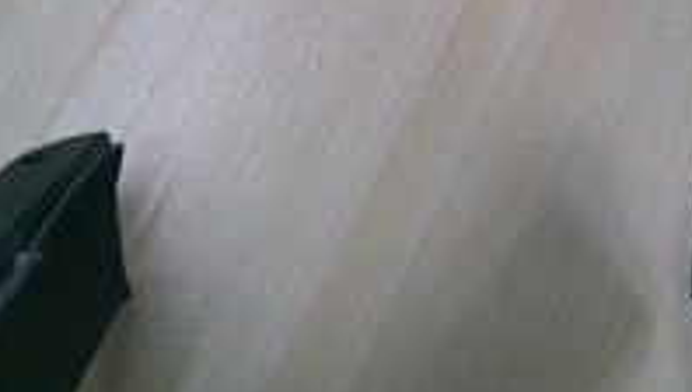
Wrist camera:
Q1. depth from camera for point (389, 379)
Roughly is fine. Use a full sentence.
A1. In this image, the depth of point (389, 379) is roughly 10 cm.

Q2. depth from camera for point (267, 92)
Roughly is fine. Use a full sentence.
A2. In this image, the depth of point (267, 92) is roughly 11 cm.

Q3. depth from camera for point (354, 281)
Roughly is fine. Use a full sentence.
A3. In this image, the depth of point (354, 281) is roughly 11 cm.

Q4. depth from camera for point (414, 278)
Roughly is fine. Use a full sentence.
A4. In this image, the depth of point (414, 278) is roughly 11 cm.

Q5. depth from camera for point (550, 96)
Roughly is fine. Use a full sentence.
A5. In this image, the depth of point (550, 96) is roughly 12 cm.

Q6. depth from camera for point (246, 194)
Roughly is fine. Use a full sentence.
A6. In this image, the depth of point (246, 194) is roughly 11 cm.

